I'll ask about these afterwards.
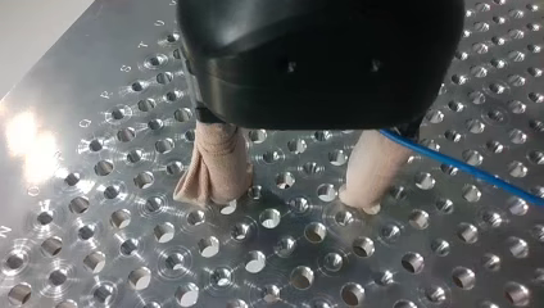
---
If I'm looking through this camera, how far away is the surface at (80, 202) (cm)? Depth: 17.1 cm.
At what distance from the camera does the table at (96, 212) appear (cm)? 16.9 cm or so.
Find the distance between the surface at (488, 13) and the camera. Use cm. Estimated at 24.3 cm.
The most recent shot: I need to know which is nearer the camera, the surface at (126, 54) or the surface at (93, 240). The surface at (93, 240) is closer.
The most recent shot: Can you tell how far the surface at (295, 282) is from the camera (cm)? Its depth is about 15.3 cm.
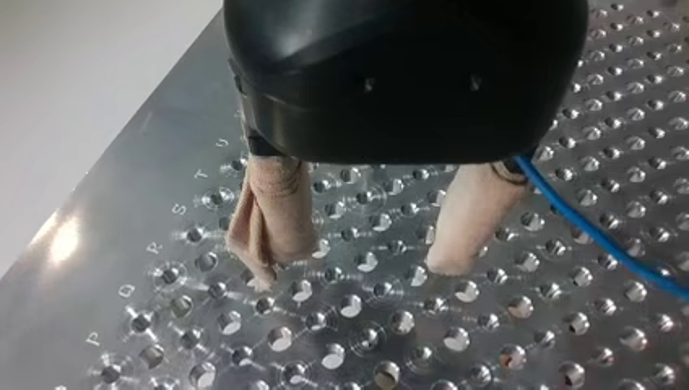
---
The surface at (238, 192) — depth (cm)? 21.7 cm or so.
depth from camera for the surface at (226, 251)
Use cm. I'd estimate 20.0 cm.
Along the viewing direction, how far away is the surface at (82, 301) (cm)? Maybe 18.8 cm.
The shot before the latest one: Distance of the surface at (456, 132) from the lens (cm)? Depth: 19.4 cm.
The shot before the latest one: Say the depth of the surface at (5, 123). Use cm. 19.4 cm, roughly.
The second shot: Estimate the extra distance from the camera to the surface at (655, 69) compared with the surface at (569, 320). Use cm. About 7.9 cm further away.
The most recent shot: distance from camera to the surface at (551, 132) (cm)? It's roughly 23.6 cm from the lens.
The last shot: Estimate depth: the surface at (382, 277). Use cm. It's about 19.4 cm away.
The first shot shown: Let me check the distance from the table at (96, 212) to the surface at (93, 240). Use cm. Just about 1.3 cm.
